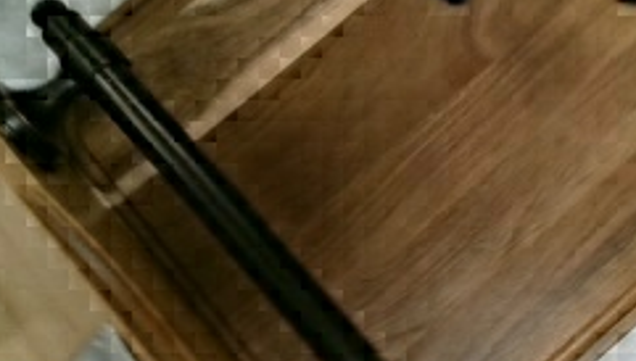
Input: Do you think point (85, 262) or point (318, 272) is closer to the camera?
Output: Point (85, 262)
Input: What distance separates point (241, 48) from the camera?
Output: 451 millimetres
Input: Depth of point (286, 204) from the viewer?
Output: 430 millimetres
